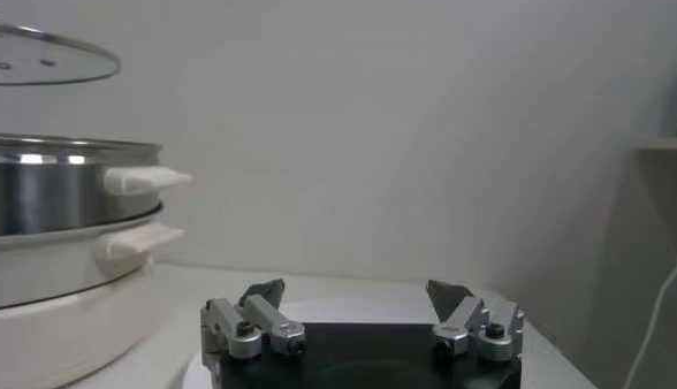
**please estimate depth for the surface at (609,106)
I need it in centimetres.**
Roughly 61.7 centimetres.

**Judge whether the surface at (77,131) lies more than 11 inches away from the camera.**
yes

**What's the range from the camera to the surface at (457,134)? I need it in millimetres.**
Close to 633 millimetres.

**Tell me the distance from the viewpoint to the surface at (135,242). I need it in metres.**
0.342 metres.

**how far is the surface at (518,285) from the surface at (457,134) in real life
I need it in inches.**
My estimate is 11.4 inches.

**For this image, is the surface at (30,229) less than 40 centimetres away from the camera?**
yes

